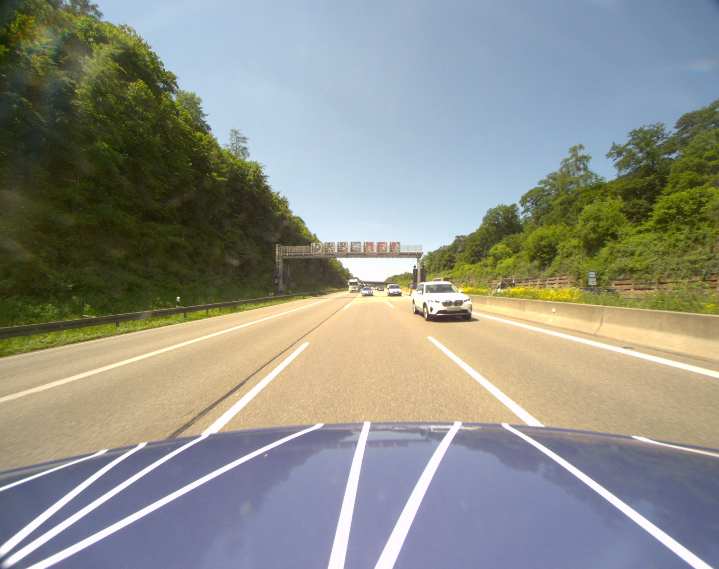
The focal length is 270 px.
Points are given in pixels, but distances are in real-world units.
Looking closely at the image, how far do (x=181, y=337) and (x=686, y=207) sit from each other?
40.6 metres

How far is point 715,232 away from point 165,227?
48202 mm

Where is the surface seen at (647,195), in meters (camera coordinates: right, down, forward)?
(57.45, -17.72, 51.99)

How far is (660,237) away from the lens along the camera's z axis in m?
27.1

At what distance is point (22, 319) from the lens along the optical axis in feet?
36.0

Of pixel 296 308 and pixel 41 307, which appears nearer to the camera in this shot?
pixel 41 307

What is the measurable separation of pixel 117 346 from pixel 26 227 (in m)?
12.0

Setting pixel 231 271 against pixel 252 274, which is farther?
pixel 252 274

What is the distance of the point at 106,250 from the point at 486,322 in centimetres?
2764

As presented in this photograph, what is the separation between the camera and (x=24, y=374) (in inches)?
239

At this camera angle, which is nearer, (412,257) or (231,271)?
(231,271)

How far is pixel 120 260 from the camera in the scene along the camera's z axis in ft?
66.8

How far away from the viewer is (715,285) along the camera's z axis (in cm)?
2171

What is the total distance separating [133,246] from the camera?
2284 cm

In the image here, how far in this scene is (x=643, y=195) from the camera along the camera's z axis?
53214 millimetres

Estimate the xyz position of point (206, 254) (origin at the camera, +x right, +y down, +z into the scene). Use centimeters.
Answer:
(-1706, -331, 3069)

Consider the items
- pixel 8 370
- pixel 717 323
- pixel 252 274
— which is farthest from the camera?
pixel 252 274

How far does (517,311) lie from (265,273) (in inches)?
1638

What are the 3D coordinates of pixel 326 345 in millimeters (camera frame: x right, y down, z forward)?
(-949, 1770, 7782)

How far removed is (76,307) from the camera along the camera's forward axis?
523 inches

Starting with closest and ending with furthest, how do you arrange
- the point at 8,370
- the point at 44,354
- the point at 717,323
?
the point at 717,323 → the point at 8,370 → the point at 44,354

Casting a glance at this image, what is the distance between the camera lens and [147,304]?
1673 centimetres

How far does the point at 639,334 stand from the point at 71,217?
26.9 m
